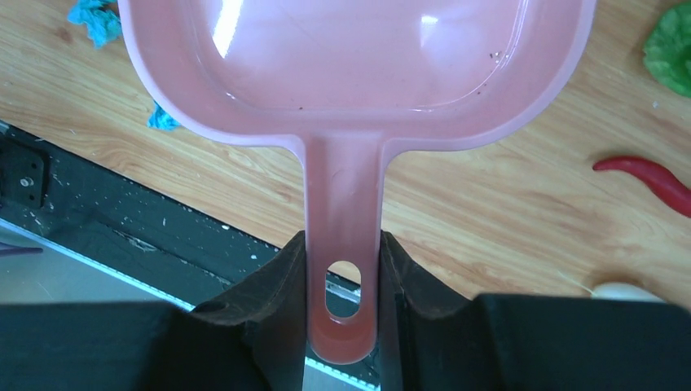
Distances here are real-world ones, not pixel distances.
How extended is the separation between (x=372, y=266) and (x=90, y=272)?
1.434ft

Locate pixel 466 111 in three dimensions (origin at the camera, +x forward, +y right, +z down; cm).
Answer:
(12.4, 4.4, -2.9)

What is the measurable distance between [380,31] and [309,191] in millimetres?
63

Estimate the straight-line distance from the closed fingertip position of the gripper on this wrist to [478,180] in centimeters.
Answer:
21.6

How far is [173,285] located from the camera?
404 millimetres

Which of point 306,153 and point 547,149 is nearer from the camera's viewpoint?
point 306,153

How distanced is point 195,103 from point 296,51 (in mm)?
40

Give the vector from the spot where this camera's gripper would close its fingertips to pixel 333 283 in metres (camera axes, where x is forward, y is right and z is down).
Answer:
(0.227, -0.003, 0.079)

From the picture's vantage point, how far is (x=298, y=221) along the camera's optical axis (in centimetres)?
36.0

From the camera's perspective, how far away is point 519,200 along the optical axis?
1.047 ft

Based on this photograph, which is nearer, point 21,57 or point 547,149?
point 547,149

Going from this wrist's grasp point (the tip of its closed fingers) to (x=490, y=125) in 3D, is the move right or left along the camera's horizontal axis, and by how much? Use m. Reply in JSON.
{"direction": "right", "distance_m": 0.052}

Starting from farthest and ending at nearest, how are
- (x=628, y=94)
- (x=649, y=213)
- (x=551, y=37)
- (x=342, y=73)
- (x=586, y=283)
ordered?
(x=586, y=283) > (x=649, y=213) > (x=628, y=94) > (x=342, y=73) > (x=551, y=37)

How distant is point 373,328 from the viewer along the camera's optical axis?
0.413ft

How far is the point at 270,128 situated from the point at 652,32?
1.011 feet

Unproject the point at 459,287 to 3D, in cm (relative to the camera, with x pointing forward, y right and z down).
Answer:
(35.8, 12.1, 9.7)

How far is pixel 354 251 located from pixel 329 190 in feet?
0.076

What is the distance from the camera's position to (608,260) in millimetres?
326

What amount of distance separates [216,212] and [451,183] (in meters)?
0.240

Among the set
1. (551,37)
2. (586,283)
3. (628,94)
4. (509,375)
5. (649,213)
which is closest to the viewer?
(509,375)

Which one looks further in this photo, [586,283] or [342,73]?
[586,283]

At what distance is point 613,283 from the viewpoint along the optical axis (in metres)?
0.331

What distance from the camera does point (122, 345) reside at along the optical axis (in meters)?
0.032

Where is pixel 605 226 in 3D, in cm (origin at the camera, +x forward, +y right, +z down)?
(31.6, 24.0, 3.0)

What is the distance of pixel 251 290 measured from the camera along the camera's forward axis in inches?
3.22

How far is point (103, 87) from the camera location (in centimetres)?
34.1

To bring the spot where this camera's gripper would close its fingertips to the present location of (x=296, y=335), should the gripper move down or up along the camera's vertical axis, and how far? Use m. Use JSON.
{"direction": "down", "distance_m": 0.022}
